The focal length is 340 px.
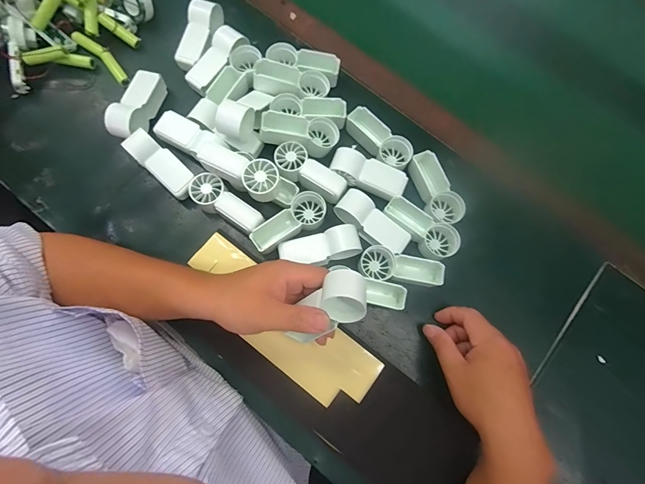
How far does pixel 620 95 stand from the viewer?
1.753 feet

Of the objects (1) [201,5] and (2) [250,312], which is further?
(1) [201,5]

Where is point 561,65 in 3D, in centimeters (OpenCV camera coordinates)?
(39.4, -29.0, 55.2)

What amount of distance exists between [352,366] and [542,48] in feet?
1.931

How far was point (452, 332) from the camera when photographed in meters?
0.377

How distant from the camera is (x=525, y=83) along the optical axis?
569mm

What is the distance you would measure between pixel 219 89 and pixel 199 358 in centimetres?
32.1

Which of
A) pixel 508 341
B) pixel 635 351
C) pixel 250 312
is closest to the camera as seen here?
pixel 250 312

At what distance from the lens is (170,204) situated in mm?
413

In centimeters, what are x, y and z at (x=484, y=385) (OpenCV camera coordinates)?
(14.9, 13.2, 30.9)

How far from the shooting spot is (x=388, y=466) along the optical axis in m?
0.352

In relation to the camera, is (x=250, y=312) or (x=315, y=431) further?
(x=315, y=431)

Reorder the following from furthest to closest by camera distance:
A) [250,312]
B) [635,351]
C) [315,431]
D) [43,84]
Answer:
[43,84]
[635,351]
[315,431]
[250,312]

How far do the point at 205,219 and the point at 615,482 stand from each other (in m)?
0.544

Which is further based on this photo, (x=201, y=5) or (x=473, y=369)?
(x=201, y=5)

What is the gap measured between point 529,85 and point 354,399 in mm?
575

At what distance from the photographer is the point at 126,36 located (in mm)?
445

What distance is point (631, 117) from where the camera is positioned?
0.529 meters

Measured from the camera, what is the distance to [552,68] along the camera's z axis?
556 millimetres

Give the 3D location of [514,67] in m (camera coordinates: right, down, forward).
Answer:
(0.322, -0.295, 0.565)

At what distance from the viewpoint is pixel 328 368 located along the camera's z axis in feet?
1.243

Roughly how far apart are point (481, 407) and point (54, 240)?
0.445 metres

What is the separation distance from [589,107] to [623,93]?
1.83 inches
